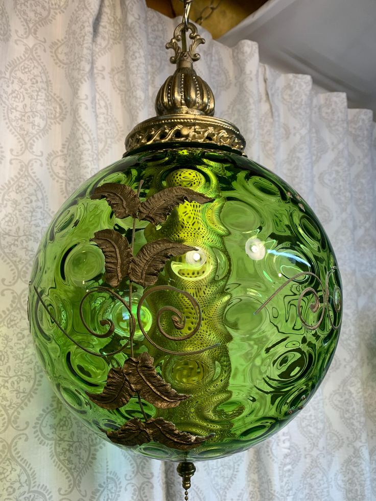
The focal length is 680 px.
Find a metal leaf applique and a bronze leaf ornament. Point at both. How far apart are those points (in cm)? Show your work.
Metal leaf applique: pixel (155, 434), depth ≈ 70.1 cm
Bronze leaf ornament: pixel (144, 277), depth ≈ 67.4 cm
Offset across the image ≈ 16.4 cm
Depth offset = 70.1 - 67.4 = 2.7 cm
Total distance = √(offset across the image² + depth offset²) = √(16.4² + 2.7²) = 16.6 cm
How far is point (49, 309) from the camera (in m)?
0.74
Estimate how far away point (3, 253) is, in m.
1.07
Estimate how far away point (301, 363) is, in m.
0.72
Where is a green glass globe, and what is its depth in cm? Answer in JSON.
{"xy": [184, 303], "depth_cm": 66.8}
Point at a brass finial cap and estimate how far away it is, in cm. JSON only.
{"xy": [185, 104], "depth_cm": 88.8}
